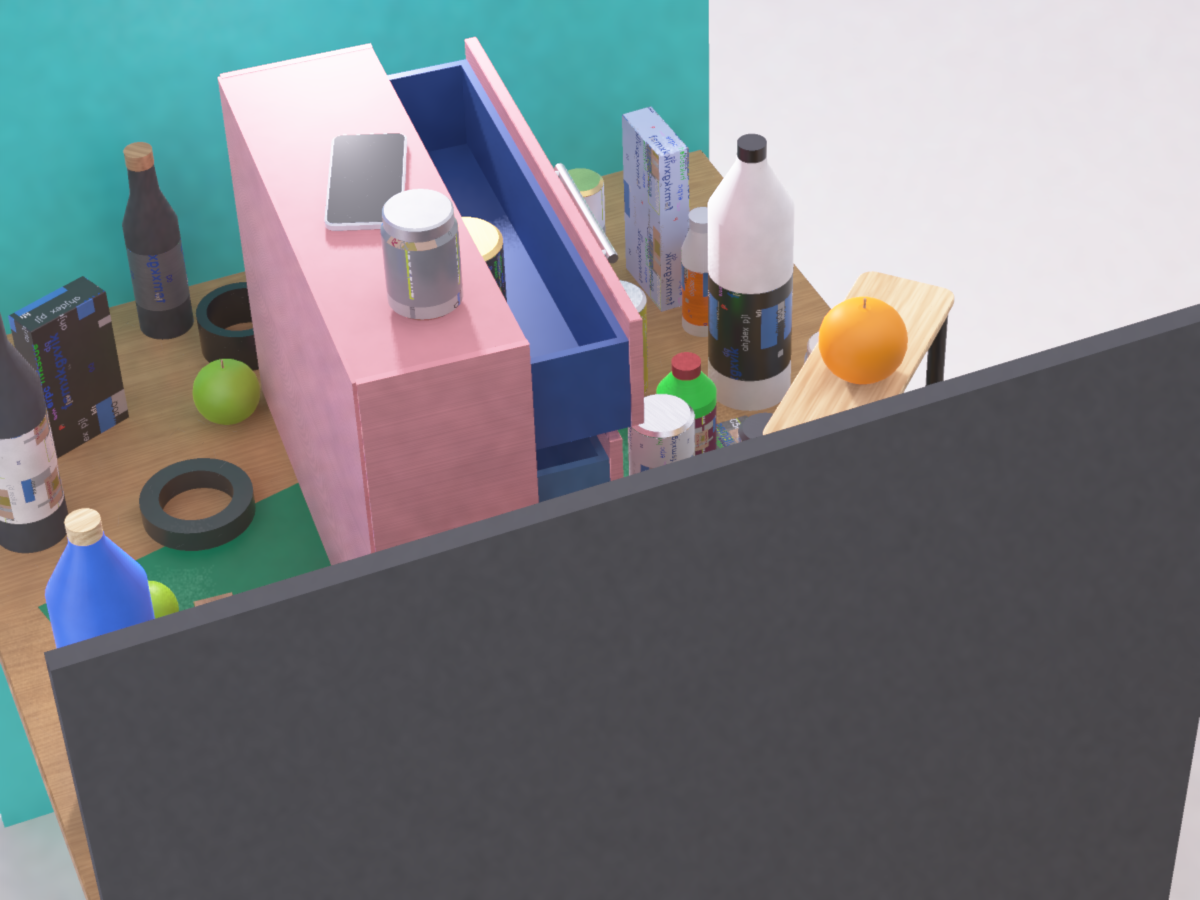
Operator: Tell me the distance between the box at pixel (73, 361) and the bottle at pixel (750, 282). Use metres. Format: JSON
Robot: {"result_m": 0.70}
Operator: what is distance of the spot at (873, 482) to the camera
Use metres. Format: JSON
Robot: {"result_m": 2.07}
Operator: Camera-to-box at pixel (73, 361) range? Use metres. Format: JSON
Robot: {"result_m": 2.75}
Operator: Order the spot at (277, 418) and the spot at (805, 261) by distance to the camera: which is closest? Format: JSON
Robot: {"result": "spot at (277, 418)"}
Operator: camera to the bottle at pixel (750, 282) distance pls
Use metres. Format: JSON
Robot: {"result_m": 2.72}
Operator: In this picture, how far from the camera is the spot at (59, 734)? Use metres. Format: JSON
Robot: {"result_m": 2.50}
